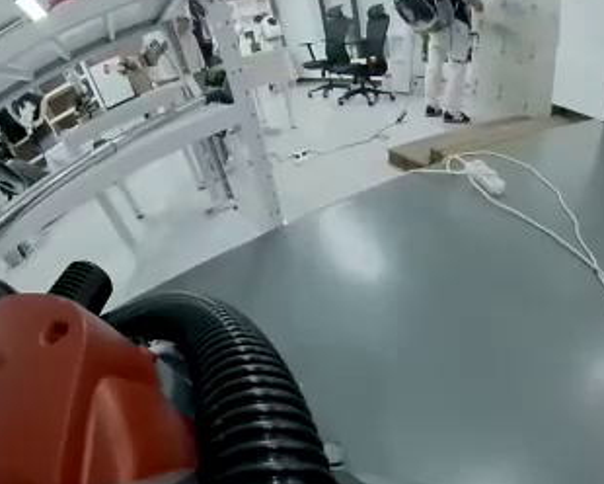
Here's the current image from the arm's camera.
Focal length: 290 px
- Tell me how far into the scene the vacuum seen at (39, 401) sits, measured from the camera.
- That's 6.9cm.
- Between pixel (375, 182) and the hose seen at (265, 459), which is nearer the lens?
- Going with the hose seen at (265, 459).
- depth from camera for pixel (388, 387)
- Around 46.3cm.
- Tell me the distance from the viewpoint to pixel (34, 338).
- The camera is 8.9cm from pixel (34, 338).
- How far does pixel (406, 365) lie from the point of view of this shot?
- It's 49.4cm away.
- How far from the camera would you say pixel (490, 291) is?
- Close to 61.0cm.
